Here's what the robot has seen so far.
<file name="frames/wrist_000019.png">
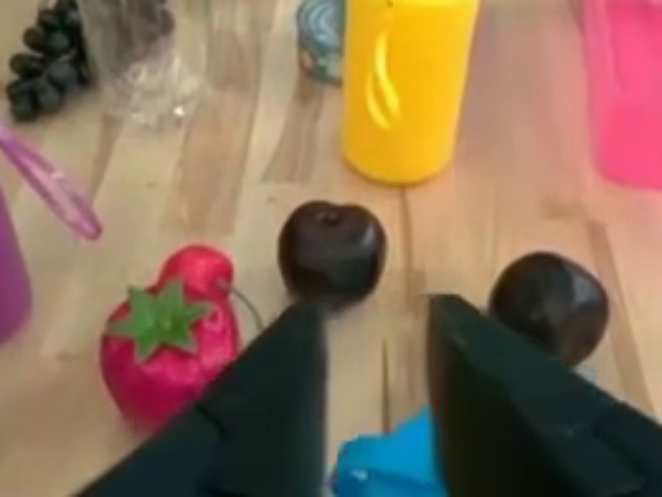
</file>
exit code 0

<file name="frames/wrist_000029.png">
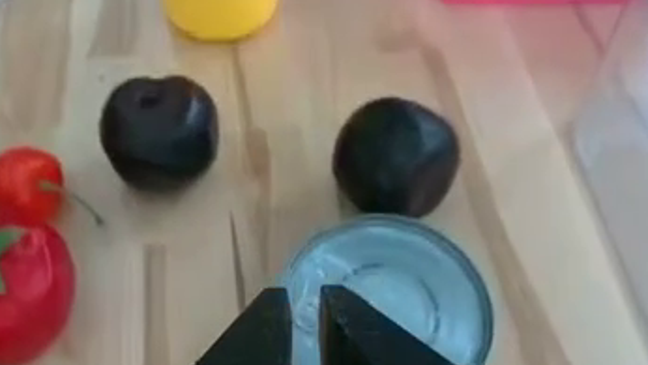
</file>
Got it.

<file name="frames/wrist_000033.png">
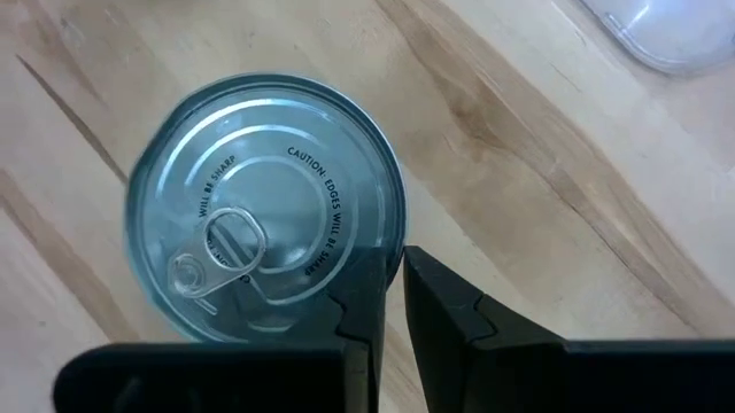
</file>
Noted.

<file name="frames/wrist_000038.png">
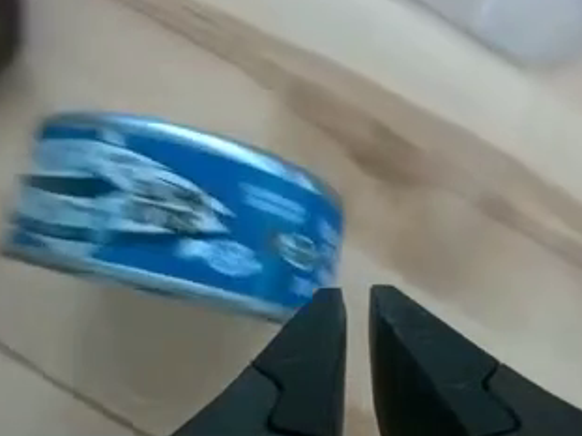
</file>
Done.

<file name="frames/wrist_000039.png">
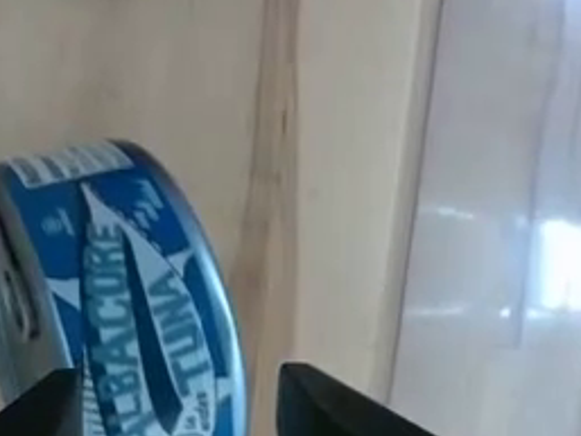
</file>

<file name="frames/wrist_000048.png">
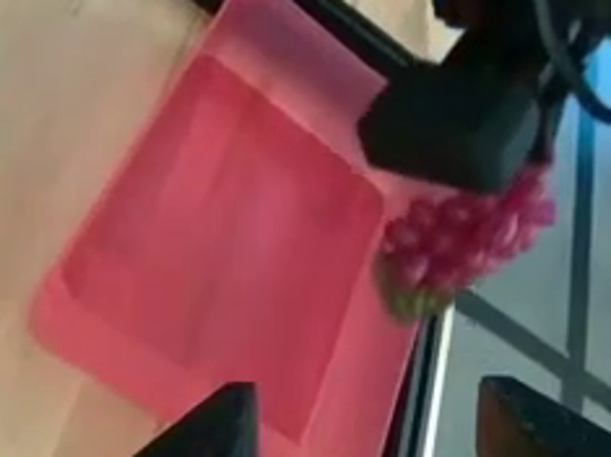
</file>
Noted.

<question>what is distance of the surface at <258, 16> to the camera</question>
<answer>About 53.2 cm</answer>
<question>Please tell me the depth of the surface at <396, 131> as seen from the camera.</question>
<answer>About 31.8 cm</answer>
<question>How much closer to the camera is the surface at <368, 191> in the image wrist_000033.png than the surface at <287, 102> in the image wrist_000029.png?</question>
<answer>21.9 cm</answer>
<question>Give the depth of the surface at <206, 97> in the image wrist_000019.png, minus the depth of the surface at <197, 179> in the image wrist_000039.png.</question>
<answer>35.7 cm</answer>
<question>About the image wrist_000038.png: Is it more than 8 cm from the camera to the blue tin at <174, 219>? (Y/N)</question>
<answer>Y</answer>
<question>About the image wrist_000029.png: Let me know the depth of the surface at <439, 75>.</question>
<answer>About 36.0 cm</answer>
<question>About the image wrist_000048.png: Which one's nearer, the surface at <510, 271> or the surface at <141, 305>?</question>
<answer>The surface at <141, 305></answer>
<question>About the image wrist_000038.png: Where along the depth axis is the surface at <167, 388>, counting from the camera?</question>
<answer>About 19.9 cm</answer>
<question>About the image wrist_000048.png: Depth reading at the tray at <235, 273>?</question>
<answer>About 50.1 cm</answer>
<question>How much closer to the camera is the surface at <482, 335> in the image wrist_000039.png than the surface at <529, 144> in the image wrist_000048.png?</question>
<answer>5.2 cm</answer>
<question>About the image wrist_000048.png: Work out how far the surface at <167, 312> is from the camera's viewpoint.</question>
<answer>About 46.3 cm</answer>
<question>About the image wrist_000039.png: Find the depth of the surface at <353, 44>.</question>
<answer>About 24.1 cm</answer>
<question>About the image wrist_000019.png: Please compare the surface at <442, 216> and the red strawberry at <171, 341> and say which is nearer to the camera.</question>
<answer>The red strawberry at <171, 341></answer>
